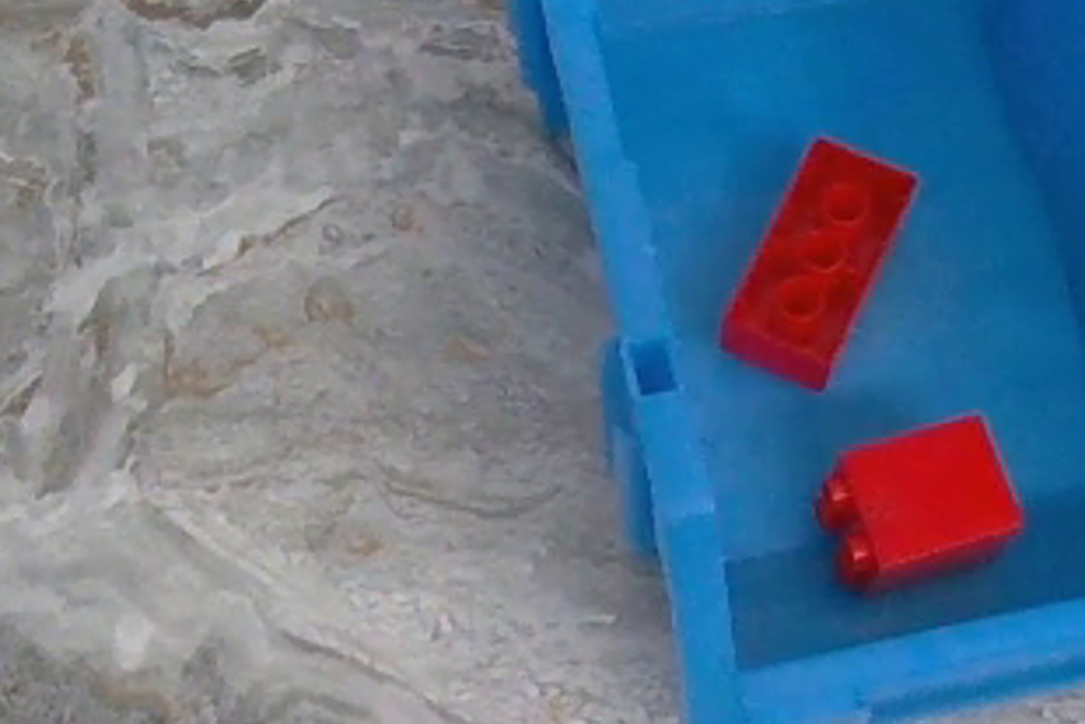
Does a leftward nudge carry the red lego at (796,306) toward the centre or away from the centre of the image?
Toward the centre
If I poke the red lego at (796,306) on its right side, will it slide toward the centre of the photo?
Yes
